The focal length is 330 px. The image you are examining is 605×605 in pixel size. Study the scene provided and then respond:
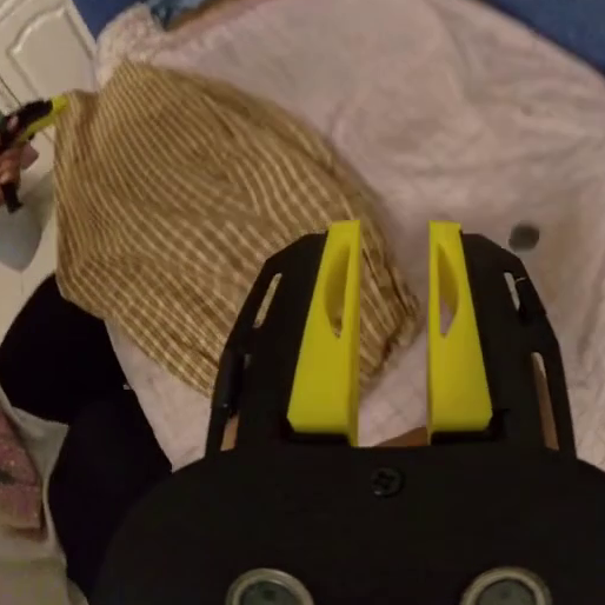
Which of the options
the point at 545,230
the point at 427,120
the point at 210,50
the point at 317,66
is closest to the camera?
the point at 545,230

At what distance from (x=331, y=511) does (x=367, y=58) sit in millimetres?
454

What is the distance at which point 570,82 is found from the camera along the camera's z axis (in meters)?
0.24

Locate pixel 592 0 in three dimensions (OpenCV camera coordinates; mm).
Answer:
(305, -339, 162)

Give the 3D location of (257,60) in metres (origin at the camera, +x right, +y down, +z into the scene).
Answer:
(-0.089, -0.332, 0.400)

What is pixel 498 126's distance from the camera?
26.5 centimetres

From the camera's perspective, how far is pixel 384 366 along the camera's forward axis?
246 mm

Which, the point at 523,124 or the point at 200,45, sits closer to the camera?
the point at 523,124

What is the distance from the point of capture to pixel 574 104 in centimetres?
23.8

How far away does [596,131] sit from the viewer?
225 mm

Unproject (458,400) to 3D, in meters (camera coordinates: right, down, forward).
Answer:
(0.031, 0.022, 0.063)

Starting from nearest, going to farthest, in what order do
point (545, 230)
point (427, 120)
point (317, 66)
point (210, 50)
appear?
point (545, 230), point (427, 120), point (317, 66), point (210, 50)

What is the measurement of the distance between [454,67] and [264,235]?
303 millimetres

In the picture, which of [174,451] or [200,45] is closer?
[174,451]

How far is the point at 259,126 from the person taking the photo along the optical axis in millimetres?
305

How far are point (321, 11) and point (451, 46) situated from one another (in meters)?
0.24

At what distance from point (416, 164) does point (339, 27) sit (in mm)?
287

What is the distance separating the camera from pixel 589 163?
22.4 centimetres

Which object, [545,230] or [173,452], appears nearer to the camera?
[545,230]

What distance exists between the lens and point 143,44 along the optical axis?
0.55 meters

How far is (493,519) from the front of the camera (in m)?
0.04

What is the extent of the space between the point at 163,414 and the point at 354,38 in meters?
0.50

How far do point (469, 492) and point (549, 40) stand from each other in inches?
20.18
